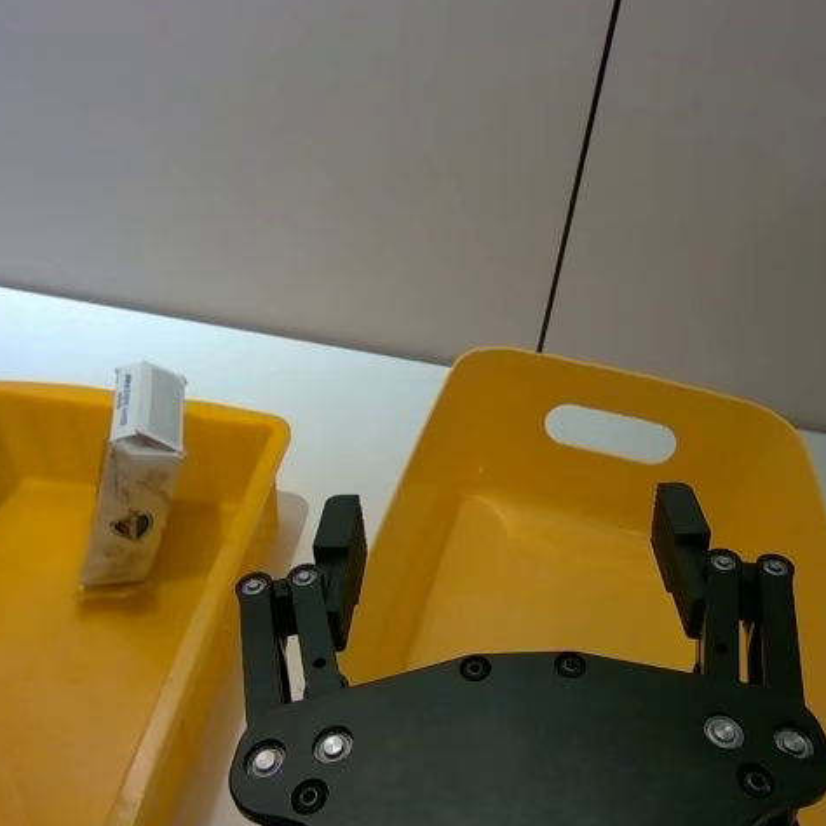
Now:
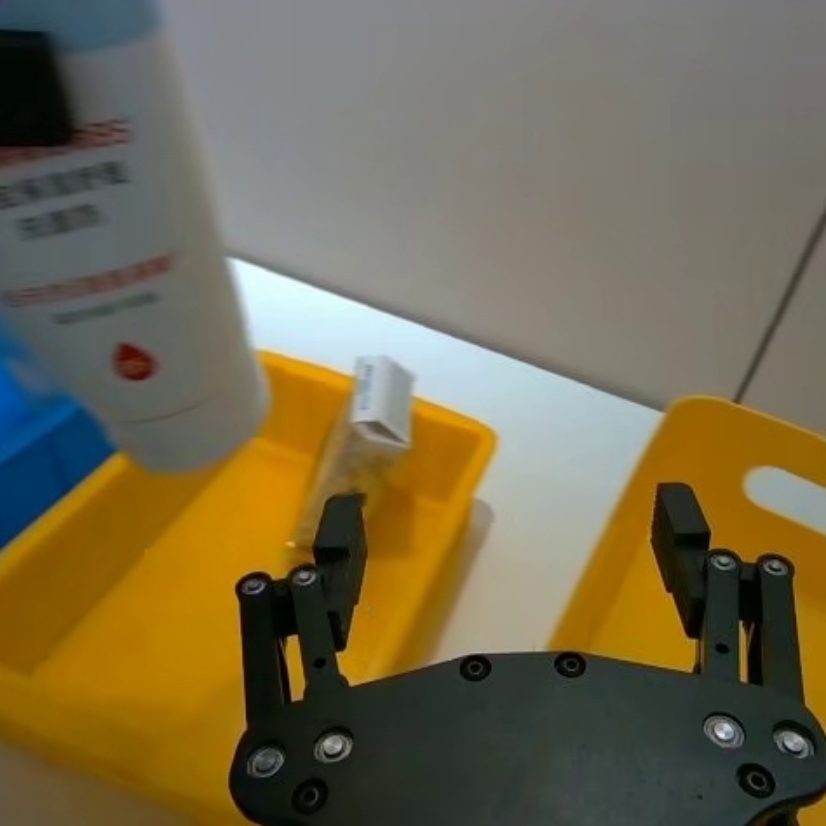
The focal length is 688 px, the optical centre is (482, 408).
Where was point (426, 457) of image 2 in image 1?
[214, 461]
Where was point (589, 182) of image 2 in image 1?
[348, 148]
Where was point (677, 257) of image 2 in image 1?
[450, 213]
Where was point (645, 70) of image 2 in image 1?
[378, 25]
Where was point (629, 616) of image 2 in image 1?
[459, 575]
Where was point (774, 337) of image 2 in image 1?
[557, 278]
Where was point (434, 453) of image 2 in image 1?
[228, 455]
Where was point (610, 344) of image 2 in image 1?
[405, 310]
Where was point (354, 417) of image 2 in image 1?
[115, 434]
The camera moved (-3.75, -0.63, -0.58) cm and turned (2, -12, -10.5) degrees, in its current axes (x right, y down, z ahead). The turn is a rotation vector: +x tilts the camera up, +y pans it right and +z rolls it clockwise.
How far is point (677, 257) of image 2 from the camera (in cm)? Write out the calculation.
In image 1: (450, 213)
Lens distortion: small
Without the rotation = (450, 213) rotated by (-2, 12, 10.5) degrees = (628, 246)
Shift in x = 628 − 677 = -49 px
Pixels from centre = 628 − 482 = 146 px
Depth = (focal length × move right − pixels from centre × move ahead) ÷ shift = (688 × (-3.75) − 146 × (-0.58)) ÷ (-49) = (-2580 − (-84.68)) ÷ (-49) = -2495.32 ÷ (-49) = 50.9 cm
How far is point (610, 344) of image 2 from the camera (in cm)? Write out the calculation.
In image 1: (405, 310)
Lens distortion: small
Without the rotation = (405, 310) rotated by (-2, 12, 10.5) degrees = (566, 335)
Shift in x = 566 − 610 = -44 px
Pixels from centre = 566 − 482 = 84 px
Depth = (focal length × move right − pixels from centre × move ahead) ÷ shift = (688 × (-3.75) − 84 × (-0.58)) ÷ (-44) = (-2580 − (-48.72)) ÷ (-44) = -2531.28 ÷ (-44) = 57.5 cm
